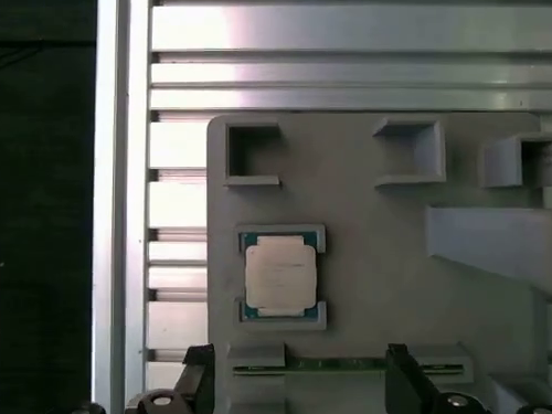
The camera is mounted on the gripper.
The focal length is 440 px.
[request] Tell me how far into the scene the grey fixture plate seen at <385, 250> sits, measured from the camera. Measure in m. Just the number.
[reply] 0.284
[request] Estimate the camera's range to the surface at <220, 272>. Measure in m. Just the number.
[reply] 0.284
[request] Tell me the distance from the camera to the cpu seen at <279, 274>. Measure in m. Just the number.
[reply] 0.269
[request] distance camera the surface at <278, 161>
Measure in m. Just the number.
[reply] 0.284
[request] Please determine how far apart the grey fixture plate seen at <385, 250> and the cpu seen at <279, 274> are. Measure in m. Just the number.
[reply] 0.071
